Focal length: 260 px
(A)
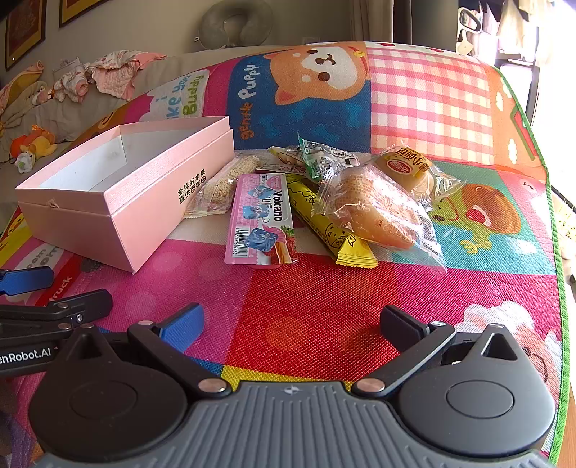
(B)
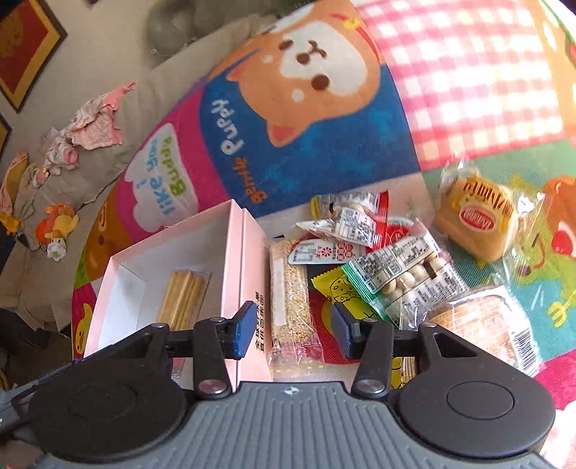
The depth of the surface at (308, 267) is nine inches.
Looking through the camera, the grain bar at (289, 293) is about nine inches away.
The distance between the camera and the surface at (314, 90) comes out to nine inches.
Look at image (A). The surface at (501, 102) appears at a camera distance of eleven inches.
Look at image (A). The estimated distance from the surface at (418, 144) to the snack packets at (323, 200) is nine inches.
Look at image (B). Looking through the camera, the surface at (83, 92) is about thirty-four inches away.
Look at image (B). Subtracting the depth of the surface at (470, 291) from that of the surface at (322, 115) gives three inches.
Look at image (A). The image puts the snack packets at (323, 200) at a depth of eight inches.
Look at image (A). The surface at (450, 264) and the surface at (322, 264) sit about four inches from each other.
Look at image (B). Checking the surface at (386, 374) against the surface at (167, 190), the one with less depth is the surface at (386, 374).
